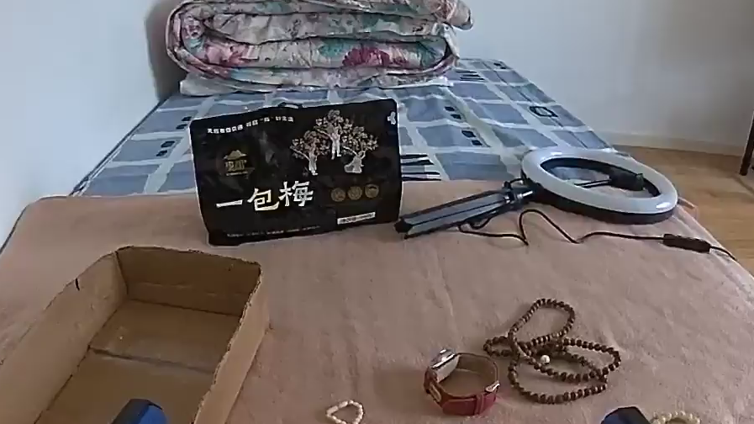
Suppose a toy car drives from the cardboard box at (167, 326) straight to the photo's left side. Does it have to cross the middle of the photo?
No
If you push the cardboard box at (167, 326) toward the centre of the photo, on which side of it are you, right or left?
Left
